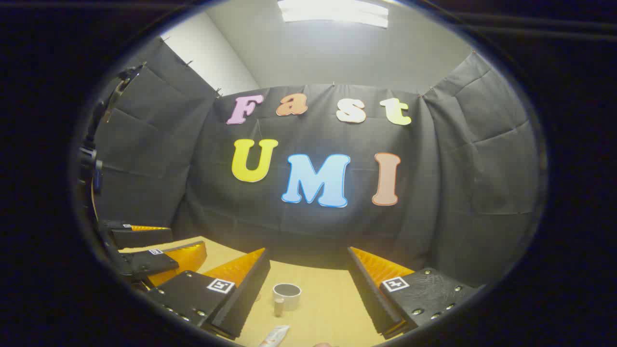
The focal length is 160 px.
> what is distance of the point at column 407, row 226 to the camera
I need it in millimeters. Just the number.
701
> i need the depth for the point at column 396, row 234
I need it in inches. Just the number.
27.6
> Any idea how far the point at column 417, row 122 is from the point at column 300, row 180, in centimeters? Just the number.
98.5
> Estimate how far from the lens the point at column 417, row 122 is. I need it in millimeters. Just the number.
882
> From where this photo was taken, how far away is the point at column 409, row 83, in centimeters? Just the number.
145.8
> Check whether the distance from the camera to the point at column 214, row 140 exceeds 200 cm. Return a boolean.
false
